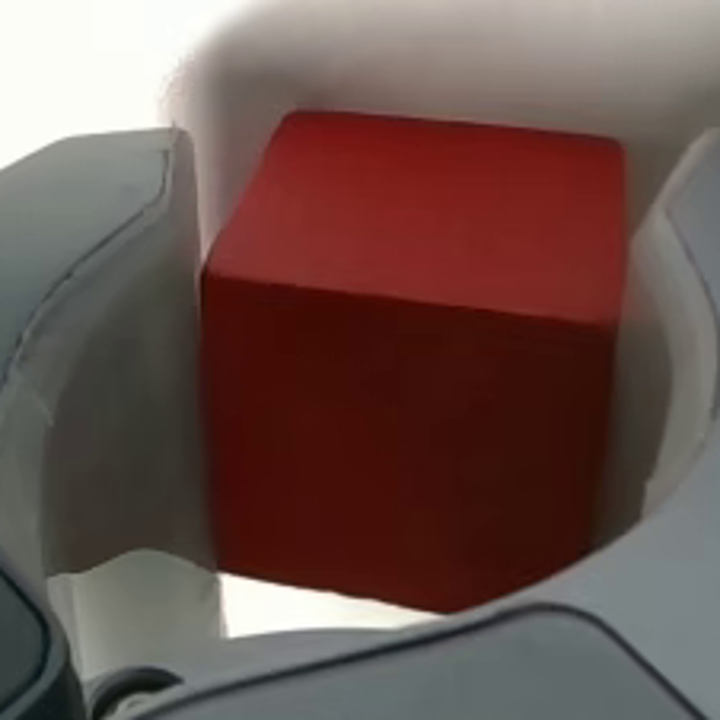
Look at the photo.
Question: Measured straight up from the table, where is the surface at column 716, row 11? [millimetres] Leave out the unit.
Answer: 0

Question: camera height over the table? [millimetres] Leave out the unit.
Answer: 137

